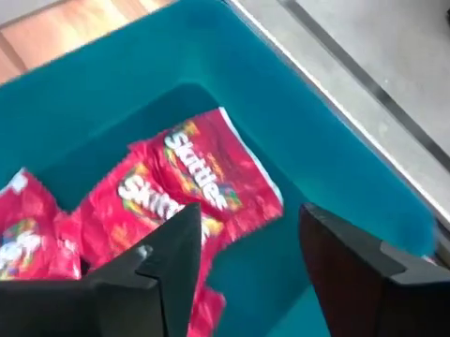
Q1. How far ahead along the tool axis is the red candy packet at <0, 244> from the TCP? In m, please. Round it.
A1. 0.03 metres.

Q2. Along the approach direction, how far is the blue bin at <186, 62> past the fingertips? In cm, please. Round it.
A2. 13 centimetres.

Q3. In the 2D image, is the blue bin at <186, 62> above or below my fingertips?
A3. Above.

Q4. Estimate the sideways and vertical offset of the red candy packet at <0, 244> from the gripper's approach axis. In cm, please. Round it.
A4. Left 13 centimetres and down 4 centimetres.

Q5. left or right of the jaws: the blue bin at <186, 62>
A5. Left.

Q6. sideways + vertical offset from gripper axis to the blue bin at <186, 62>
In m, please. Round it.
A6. Left 0.04 metres and up 0.05 metres.

